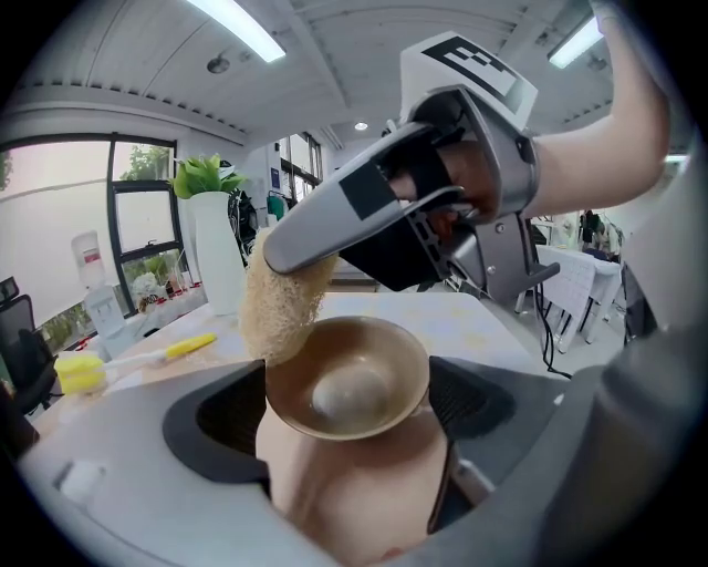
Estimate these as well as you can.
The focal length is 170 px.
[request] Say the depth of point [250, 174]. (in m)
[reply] 2.610 m
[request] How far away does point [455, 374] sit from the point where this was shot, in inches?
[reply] 2.0 in
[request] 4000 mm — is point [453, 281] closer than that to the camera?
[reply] yes
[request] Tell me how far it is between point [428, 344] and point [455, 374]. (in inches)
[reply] 6.2 in
